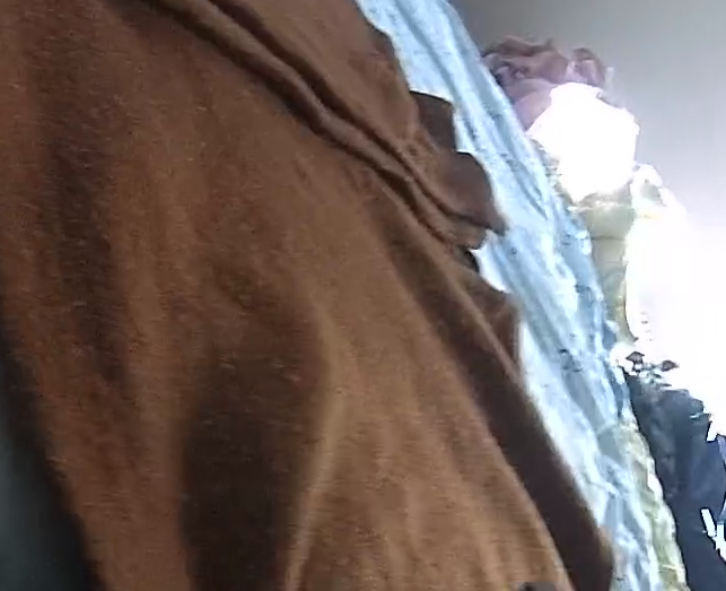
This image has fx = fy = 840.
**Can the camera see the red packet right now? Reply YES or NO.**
NO

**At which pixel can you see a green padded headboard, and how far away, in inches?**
I can't spot any green padded headboard.

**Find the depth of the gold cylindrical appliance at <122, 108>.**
I'd need a view that shows the gold cylindrical appliance, and this one doesn't.

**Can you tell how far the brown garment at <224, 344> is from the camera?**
~7.3 inches

